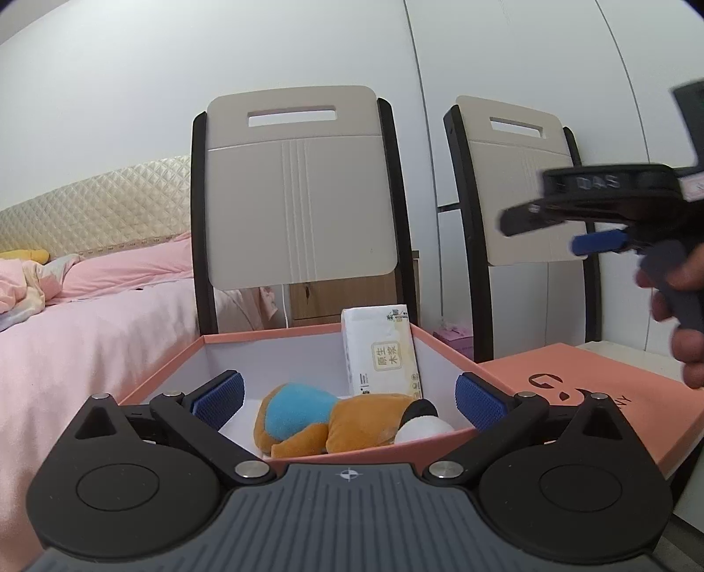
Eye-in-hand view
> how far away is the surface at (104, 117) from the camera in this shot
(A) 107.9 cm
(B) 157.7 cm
(A)
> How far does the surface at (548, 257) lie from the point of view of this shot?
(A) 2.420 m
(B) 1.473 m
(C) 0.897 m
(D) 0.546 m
(D)
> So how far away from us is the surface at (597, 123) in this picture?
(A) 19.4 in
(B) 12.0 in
(A)
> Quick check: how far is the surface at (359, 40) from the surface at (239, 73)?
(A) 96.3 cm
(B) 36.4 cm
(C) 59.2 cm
(C)
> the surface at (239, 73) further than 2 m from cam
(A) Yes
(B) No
(B)
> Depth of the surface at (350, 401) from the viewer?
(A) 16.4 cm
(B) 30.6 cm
(B)
